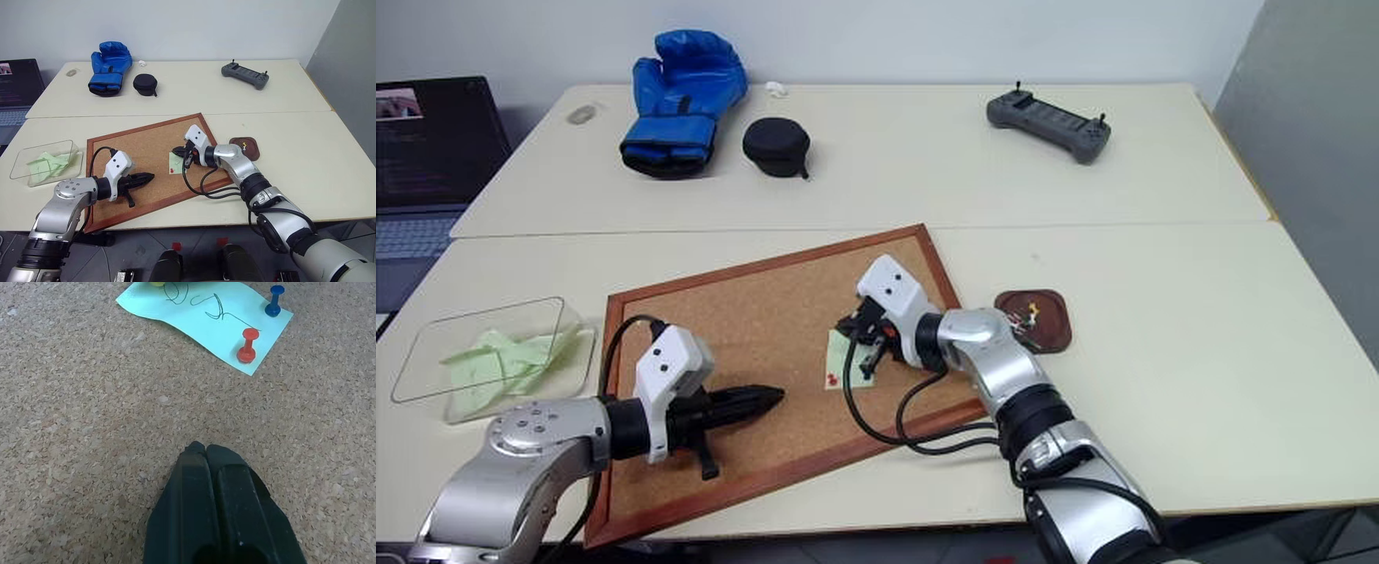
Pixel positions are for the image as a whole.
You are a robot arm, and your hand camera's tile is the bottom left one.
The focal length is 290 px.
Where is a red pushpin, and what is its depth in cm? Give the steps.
Pixel: (247, 345)
Opposite edges: (244, 362), (251, 327)
Apparent size = sqrt((251 - 244)**2 + (362 - 327)**2) = 36 px
Real size ~ 1.5 cm
Depth = focal length * real size / apparent size = 290 * 1.5 / 36 = 12.1 cm
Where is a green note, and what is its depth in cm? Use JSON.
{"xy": [206, 313], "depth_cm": 14.3}
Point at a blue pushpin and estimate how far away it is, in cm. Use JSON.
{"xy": [275, 298], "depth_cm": 13.9}
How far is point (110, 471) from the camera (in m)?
0.10
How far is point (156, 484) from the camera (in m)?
0.10
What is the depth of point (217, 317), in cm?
14.2
